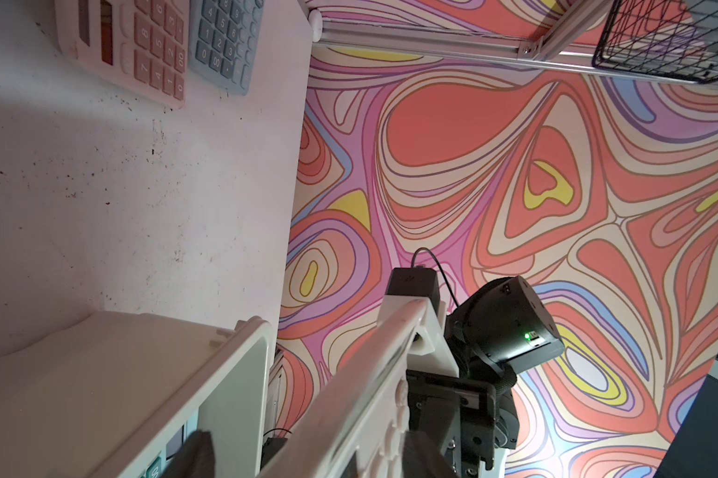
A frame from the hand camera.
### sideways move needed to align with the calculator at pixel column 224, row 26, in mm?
104 millimetres to the left

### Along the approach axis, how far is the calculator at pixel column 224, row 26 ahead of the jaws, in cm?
32.9 centimetres

